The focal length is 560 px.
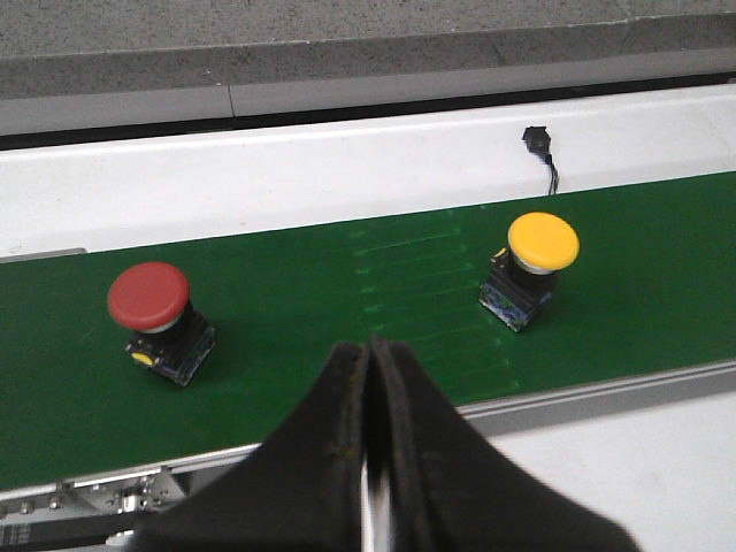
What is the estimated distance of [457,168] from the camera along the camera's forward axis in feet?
1.749

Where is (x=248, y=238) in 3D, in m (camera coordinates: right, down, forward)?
(-0.083, -0.008, 0.389)

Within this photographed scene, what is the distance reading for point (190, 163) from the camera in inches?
20.39

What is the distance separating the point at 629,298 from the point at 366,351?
31.6 centimetres

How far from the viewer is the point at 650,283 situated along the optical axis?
384 millimetres

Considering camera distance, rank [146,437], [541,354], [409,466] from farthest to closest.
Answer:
[541,354] → [146,437] → [409,466]

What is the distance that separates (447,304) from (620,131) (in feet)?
1.077

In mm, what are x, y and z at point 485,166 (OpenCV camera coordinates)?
(111, -80, 537)

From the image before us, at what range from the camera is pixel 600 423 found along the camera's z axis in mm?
400

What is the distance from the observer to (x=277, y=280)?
0.372 meters

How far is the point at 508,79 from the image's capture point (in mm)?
566

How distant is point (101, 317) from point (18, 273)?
6.7 cm

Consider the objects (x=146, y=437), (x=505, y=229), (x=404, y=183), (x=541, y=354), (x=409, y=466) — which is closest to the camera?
(x=409, y=466)

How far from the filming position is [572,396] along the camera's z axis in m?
0.348

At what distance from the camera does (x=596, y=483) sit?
0.377m

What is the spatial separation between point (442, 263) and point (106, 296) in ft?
0.719

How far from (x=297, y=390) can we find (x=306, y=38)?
0.300 m

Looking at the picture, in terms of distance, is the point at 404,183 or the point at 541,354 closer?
the point at 541,354

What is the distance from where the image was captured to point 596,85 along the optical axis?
598 mm

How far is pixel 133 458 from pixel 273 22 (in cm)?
36.1

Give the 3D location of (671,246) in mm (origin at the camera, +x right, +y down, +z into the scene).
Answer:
(214, -3, 403)

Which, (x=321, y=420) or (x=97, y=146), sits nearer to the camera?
(x=321, y=420)

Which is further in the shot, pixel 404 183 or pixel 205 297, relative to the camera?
pixel 404 183
